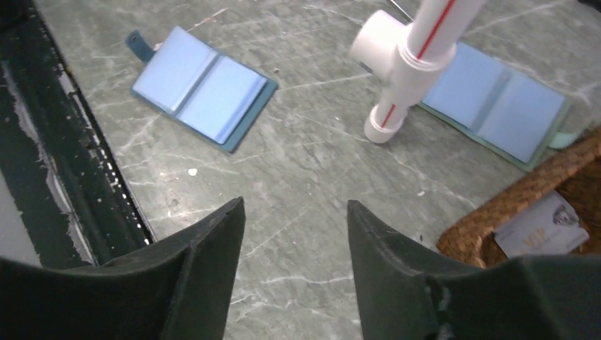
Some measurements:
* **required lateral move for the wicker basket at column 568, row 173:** right
